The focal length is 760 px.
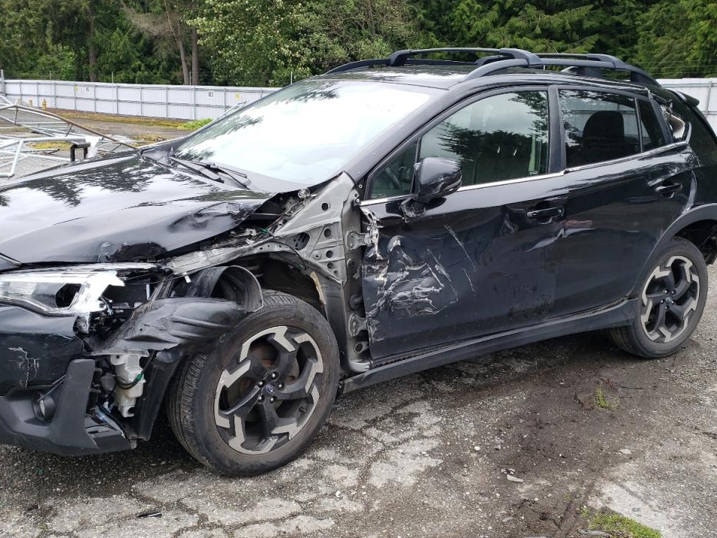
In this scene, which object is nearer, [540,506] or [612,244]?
[540,506]

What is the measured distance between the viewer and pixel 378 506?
306cm

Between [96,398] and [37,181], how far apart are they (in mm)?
1324

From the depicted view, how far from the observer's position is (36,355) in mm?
2611

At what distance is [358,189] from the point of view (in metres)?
3.32

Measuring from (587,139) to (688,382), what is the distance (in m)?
1.57

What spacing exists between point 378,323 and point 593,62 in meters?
2.28

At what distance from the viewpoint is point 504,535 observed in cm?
292

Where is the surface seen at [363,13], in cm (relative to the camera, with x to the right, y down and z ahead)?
(21, -1115, 3326)

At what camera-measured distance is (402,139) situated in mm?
3477

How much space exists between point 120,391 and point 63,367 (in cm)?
24

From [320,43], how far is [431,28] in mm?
7551

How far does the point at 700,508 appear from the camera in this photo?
3193mm

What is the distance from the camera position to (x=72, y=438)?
8.78 ft

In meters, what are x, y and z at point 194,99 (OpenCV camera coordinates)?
(-6.81, -7.02, 31.13)

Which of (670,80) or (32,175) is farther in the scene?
(670,80)

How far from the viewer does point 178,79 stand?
5031 cm

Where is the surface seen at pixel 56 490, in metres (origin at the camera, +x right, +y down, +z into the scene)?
(-1.22, 0.90, 3.00)

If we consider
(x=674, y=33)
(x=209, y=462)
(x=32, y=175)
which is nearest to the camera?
(x=209, y=462)

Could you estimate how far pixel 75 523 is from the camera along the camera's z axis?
280cm

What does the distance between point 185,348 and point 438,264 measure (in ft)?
4.31

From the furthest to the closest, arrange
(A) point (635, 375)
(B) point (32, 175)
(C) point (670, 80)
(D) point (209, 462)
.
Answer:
(C) point (670, 80), (A) point (635, 375), (B) point (32, 175), (D) point (209, 462)

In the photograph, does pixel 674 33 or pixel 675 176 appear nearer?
pixel 675 176
